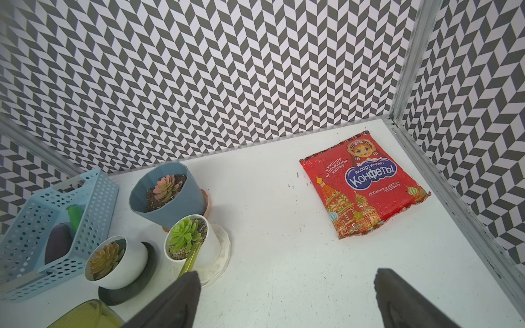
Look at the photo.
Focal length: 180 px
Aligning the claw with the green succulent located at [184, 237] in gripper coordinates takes 0.189m to the left and 0.189m down.
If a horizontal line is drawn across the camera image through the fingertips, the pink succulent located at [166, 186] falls above it.
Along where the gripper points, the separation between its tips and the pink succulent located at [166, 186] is 0.306m.
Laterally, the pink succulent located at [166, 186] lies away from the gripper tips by 0.263m to the left.
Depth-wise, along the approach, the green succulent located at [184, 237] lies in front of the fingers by 0.211m.
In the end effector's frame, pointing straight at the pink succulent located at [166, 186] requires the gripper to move down.
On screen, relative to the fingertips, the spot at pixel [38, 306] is lower.
